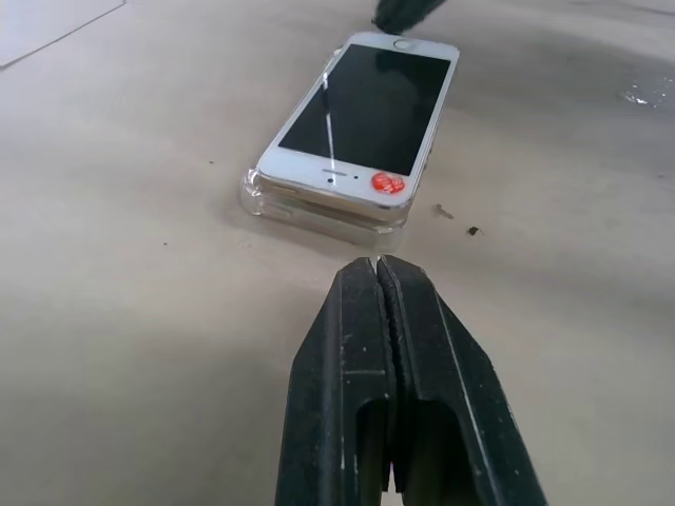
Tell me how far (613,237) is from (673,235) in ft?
0.082

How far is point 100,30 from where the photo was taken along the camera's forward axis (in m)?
0.216

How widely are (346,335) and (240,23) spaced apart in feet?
0.728

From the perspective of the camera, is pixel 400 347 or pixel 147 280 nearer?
pixel 400 347

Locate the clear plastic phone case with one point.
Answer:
(276,200)

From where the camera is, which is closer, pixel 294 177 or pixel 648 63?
pixel 294 177

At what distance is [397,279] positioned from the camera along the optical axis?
0.078 meters

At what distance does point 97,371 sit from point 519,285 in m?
0.122

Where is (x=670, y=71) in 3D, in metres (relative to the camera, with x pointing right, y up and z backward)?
(0.195, 0.108, -0.241)

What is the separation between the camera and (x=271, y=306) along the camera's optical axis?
0.389 feet

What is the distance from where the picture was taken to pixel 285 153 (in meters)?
0.150

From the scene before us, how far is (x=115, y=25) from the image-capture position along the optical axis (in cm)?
22.0

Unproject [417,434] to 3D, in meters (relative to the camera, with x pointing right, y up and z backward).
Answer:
(0.012, -0.026, -0.060)

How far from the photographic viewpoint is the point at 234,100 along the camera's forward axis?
0.594 ft

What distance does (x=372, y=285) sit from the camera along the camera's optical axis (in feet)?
0.254

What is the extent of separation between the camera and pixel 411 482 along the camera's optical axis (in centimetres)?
6.3

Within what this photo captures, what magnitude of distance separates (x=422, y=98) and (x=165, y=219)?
0.117 metres

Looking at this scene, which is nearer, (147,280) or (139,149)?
(147,280)
